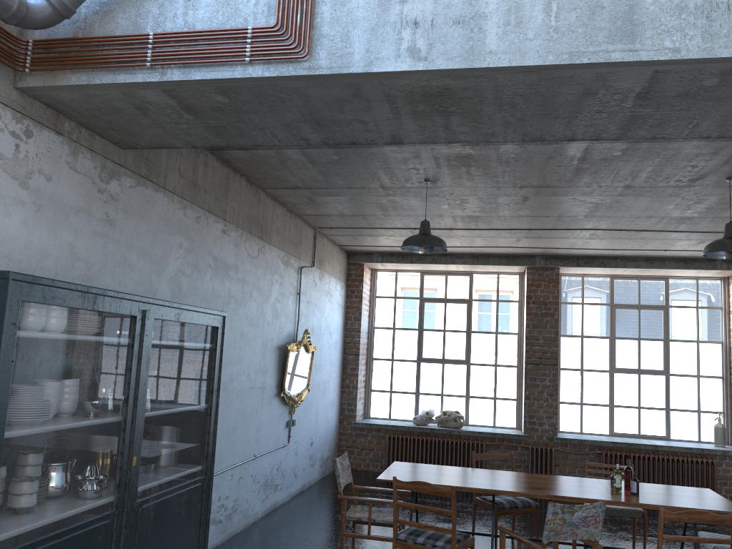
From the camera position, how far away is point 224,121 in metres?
4.02

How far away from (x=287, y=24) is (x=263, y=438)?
18.2ft

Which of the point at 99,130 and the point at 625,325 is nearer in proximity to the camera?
the point at 99,130

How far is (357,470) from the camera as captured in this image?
11.1m

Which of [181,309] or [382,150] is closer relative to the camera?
[181,309]

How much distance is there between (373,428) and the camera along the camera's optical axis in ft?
37.0

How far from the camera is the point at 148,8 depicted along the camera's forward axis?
3531mm

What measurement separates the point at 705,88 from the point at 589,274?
8.75 metres

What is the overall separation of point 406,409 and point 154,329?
8412mm

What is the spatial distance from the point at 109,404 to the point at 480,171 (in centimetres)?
416

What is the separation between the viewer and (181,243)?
560 centimetres

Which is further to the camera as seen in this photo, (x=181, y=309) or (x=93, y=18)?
(x=181, y=309)

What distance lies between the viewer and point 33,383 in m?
3.07

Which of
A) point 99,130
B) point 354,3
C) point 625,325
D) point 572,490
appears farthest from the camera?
point 625,325

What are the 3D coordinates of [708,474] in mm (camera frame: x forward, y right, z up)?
(9984, 5387, -3147)

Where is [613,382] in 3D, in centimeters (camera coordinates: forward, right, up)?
(1128, 441, -193)

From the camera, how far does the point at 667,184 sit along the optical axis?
21.3 feet

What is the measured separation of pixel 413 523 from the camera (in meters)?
5.32

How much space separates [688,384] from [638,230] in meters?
3.98

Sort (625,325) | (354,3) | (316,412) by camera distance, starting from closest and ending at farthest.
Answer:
1. (354,3)
2. (316,412)
3. (625,325)

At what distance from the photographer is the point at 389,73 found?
3.21 metres

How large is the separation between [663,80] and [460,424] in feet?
28.3

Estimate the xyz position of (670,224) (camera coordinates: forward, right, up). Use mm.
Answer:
(8217, 3952, 644)
